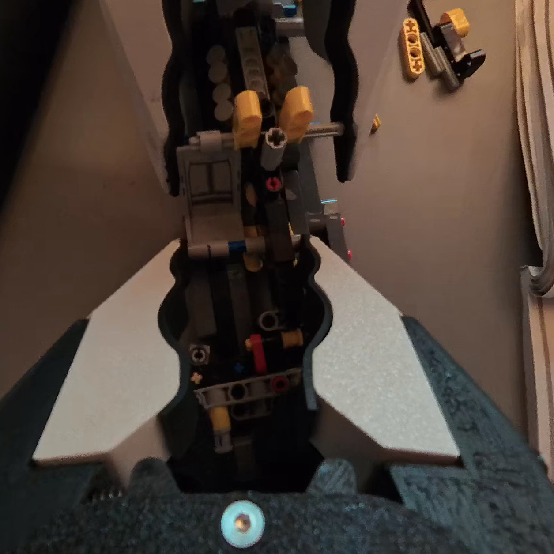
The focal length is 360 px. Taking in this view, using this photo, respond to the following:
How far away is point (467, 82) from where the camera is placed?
19.6 centimetres

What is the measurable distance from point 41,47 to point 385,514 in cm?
21.4

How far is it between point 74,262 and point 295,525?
14.6 centimetres

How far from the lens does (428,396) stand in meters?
0.075

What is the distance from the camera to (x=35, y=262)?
151 millimetres

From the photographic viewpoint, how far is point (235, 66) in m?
0.135

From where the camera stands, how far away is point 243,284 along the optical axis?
0.148 metres

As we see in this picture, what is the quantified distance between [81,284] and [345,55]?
13.8cm

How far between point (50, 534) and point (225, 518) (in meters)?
0.024

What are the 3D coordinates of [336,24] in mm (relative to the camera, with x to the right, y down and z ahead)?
(19, -83, 120)

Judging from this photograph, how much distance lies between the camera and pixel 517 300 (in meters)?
0.183

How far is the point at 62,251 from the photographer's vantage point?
0.154 m

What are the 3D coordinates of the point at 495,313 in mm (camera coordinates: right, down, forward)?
(104, 18, 180)

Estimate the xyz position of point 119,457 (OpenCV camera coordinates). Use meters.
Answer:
(-0.028, 0.032, 0.061)

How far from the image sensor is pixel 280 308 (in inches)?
5.51

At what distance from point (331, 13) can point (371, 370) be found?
0.117 meters

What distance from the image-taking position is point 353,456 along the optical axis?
0.219 ft
